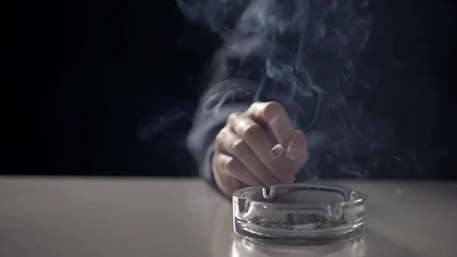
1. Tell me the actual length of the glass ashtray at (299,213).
Approximately 104 mm
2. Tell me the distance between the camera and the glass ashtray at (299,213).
Approximately 598 mm
